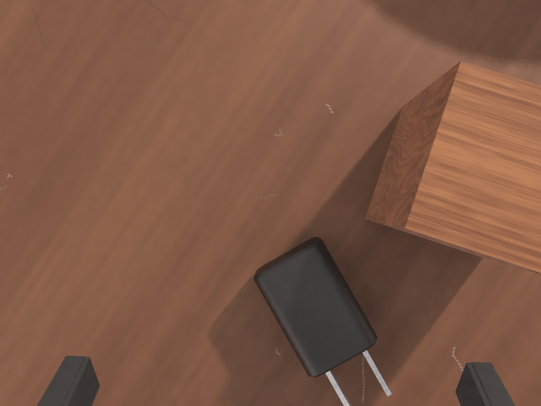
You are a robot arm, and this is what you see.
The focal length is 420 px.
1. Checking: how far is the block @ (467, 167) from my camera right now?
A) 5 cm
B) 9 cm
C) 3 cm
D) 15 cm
B
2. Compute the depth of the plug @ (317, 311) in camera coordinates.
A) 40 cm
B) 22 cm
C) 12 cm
C
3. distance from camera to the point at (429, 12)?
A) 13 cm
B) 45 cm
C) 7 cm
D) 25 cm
A
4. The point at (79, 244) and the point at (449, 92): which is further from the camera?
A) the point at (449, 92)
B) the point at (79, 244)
B
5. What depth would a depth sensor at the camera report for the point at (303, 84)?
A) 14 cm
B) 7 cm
A
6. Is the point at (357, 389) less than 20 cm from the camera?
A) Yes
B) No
A
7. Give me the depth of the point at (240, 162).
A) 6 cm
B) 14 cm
B
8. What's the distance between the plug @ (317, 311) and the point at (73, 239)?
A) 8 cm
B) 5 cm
A
